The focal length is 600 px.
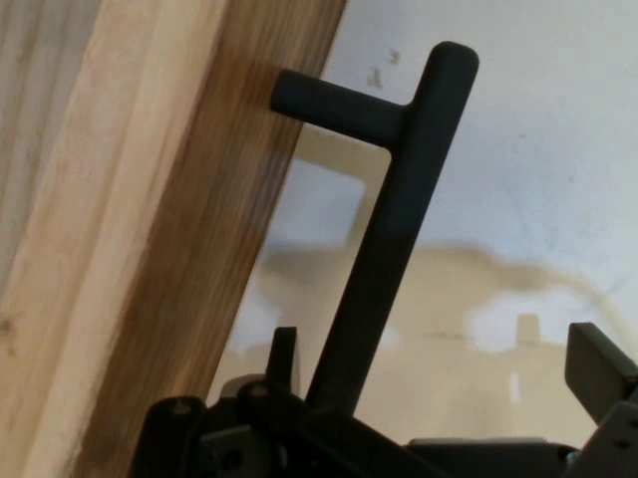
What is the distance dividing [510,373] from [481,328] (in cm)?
2.0

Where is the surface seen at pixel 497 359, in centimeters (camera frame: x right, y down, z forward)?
(7.0, 4.8, 23.8)

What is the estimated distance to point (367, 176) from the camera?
0.818 feet

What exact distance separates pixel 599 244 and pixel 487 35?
0.094m

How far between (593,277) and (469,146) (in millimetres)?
69

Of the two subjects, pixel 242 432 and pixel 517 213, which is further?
pixel 517 213

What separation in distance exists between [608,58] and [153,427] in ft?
0.709

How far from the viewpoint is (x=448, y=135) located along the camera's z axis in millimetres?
169

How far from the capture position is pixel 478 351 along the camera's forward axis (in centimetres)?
23.9

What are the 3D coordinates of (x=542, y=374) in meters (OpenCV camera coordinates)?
(0.086, 0.053, 0.235)

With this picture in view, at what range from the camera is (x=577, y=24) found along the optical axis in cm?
23.9

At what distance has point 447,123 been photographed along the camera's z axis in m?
0.168

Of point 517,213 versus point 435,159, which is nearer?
point 435,159

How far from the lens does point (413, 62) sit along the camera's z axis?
24.9 centimetres

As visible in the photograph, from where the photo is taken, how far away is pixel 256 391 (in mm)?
125

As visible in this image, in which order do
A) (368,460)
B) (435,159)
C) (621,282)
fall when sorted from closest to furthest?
(368,460)
(435,159)
(621,282)

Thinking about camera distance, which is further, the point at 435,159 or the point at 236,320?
the point at 236,320

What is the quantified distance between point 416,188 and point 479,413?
11.4cm

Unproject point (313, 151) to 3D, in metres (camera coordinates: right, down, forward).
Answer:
(-0.003, -0.036, 0.253)

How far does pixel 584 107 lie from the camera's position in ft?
0.777

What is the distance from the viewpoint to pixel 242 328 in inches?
10.01

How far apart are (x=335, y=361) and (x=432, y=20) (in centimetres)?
15.2

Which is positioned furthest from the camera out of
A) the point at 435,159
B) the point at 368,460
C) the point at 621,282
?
the point at 621,282
